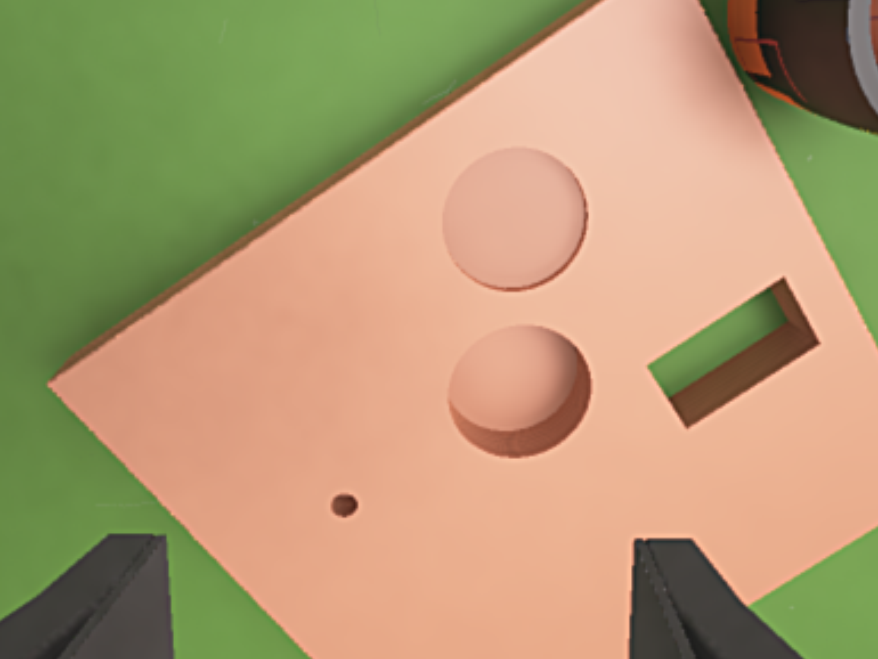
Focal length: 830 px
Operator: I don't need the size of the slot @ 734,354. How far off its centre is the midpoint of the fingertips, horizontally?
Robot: ~3.9 inches
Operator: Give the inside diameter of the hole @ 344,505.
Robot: ~0.3 inches
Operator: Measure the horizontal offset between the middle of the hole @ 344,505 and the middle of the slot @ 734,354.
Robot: ~4.6 inches
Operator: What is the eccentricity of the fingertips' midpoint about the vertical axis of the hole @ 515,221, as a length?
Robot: ~1.9 inches
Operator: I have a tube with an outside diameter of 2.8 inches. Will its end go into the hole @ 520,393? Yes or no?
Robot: No
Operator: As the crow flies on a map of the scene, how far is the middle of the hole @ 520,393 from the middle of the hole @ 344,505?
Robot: ~2.3 inches
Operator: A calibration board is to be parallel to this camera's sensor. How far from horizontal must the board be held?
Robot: ~21°
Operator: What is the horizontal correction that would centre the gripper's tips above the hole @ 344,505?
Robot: ~1.9 inches
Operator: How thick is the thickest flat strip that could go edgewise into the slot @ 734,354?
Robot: ~1.0 inches
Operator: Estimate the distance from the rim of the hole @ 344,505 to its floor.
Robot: ~0.4 inches
